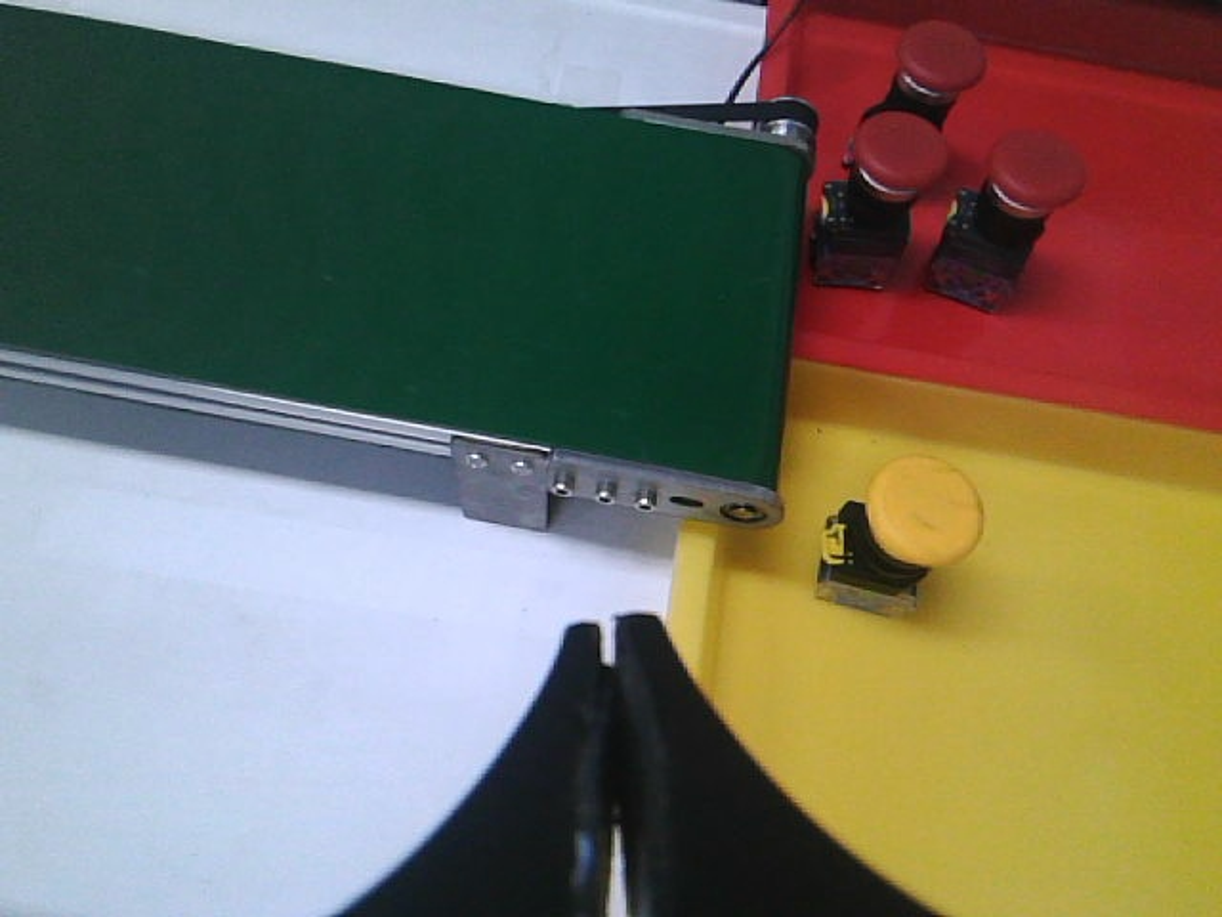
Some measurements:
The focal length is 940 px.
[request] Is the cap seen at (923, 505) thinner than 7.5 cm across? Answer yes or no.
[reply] yes
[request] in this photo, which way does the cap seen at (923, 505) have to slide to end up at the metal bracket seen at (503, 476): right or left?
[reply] left
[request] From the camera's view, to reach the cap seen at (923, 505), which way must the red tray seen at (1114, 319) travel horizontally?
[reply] left
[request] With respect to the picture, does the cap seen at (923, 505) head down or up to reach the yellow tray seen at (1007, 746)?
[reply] down
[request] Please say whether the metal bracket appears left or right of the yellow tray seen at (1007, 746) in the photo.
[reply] left
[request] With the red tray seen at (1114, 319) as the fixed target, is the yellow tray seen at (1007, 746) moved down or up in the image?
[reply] up
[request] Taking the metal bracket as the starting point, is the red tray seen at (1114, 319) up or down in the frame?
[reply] up
